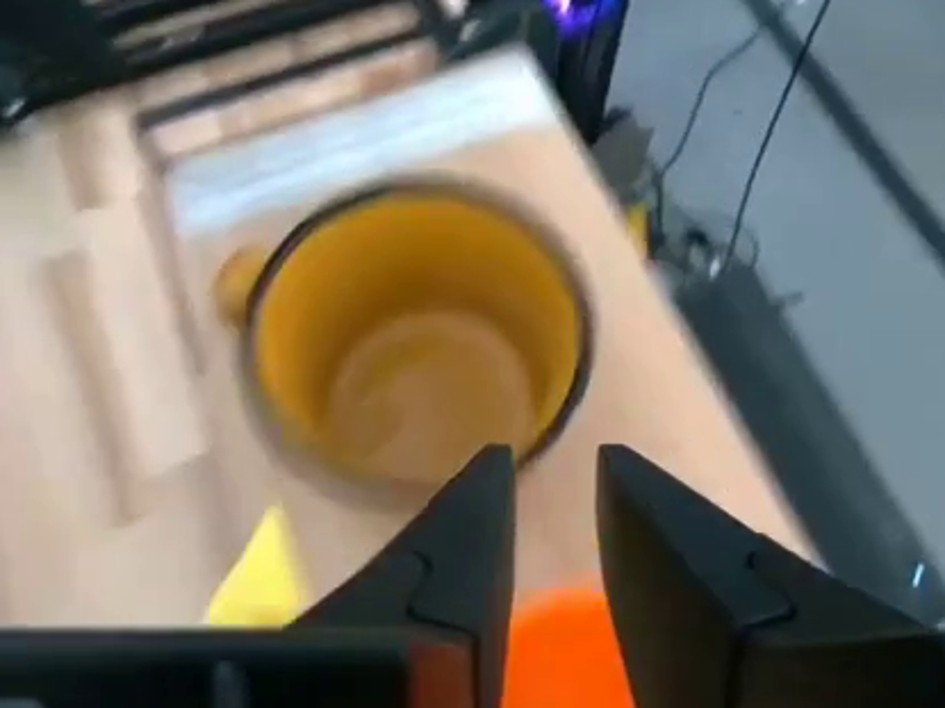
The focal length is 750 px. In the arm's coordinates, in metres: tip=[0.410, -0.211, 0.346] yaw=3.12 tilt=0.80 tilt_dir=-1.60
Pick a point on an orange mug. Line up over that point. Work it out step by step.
Orange mug: at (556, 665)
Spot straight below the gripper: (508, 641)
Error right in the image ~ 0.009 m
Error up in the image ~ -0.021 m
Image right, in the arm's axes = (cos(yaw), sin(yaw)) = (cos(3.12), sin(3.12)) = (-1.000, 0.022)
Image up, in the arm's axes = (-sin(yaw), cos(yaw)) = (-0.022, -1.000)
Move = error right * image right + error up * image up = 0.009 * (-1.000, 0.022) + (-0.021) * (-0.022, -1.000) = (-0.009, 0.021) m
Target = tip + move = (0.410, -0.211) + (-0.009, 0.021) = (0.401, -0.190) m
Length of the move = sqrt((-0.009)**2 + 0.021**2) = 0.023 m
Already lined up (within 0.02 m)? 0.023 >= 0.02, so no
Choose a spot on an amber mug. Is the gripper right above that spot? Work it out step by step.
Amber mug: at (422, 365)
Spot straight below the gripper: (508, 641)
Error right in the image ~ -0.038 m
Error up in the image ~ 0.084 m
Image right, in the arm's axes = (cos(yaw), sin(yaw)) = (cos(3.12), sin(3.12)) = (-1.000, 0.022)
Image up, in the arm's axes = (-sin(yaw), cos(yaw)) = (-0.022, -1.000)
Move = error right * image right + error up * image up = -0.038 * (-1.000, 0.022) + 0.084 * (-0.022, -1.000) = (0.036, -0.085) m
Target = tip + move = (0.410, -0.211) + (0.036, -0.085) = (0.446, -0.296) m
Length of the move = sqrt(0.036**2 + (-0.085)**2) = 0.092 m
Lined up (within 0.02 m)? 0.092 >= 0.02, so no
